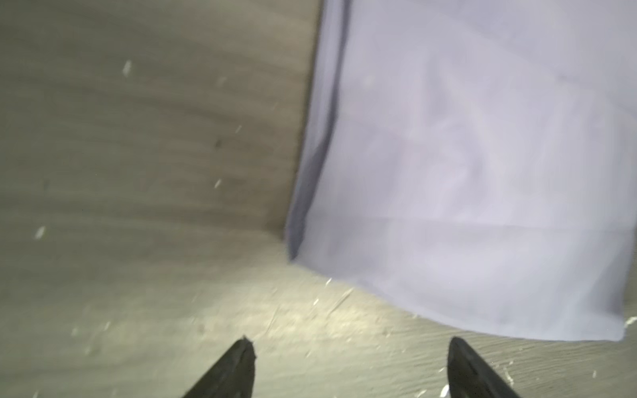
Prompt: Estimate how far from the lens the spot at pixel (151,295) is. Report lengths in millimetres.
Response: ~136 mm

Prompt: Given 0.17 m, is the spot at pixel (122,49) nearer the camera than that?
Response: yes

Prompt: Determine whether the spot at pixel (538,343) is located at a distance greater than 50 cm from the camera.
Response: no

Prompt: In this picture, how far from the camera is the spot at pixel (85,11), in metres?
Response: ~0.122 m

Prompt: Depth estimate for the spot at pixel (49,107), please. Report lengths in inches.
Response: ~4.8 in

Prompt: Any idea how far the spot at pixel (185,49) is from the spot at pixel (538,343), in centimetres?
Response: ~34.9 cm

